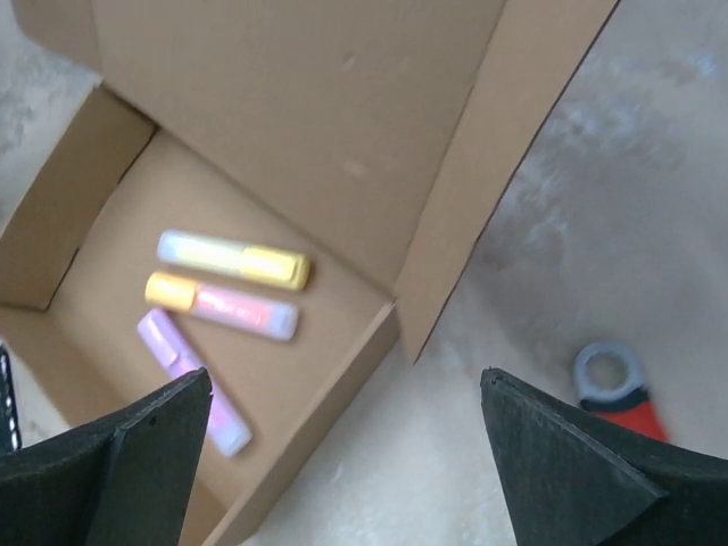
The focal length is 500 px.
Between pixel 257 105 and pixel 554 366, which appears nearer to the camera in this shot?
pixel 257 105

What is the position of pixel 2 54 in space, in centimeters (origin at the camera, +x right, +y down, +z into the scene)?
(-40.8, -24.7, 54.4)

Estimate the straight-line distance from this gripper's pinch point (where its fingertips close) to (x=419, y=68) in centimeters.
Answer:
11.1

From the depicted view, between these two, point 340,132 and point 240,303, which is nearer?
point 340,132

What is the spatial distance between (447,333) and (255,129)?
0.16m

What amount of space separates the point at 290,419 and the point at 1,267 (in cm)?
24.3

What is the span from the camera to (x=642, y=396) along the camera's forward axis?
246 millimetres

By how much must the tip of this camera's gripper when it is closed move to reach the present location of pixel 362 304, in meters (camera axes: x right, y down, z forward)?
(0.004, -0.008, 0.169)

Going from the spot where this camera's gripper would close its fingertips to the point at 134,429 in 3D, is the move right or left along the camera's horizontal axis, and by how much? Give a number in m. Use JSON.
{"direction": "left", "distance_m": 0.039}

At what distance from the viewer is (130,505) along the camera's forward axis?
0.297ft

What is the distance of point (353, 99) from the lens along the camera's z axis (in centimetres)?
20.5

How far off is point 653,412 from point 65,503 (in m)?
0.26

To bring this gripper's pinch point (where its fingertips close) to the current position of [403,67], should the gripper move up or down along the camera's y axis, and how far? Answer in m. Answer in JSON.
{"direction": "up", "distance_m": 0.105}

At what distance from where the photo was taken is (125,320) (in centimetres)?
37.6

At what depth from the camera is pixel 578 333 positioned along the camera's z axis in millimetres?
275

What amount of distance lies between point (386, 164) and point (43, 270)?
320mm

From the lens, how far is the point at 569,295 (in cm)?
28.1

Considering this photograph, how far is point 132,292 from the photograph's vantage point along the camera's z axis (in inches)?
14.91

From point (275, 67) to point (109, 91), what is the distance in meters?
0.18

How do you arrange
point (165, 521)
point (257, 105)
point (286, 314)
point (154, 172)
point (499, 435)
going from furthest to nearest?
1. point (154, 172)
2. point (286, 314)
3. point (257, 105)
4. point (499, 435)
5. point (165, 521)

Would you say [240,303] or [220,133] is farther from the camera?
[240,303]

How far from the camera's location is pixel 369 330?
0.24 metres

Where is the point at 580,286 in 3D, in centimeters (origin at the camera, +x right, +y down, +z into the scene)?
(12.2, 0.7, 28.0)

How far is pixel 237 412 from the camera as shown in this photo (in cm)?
33.2

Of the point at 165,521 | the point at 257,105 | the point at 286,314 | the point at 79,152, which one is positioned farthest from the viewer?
the point at 79,152

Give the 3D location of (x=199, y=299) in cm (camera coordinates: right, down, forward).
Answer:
(-11.5, 1.9, 34.3)
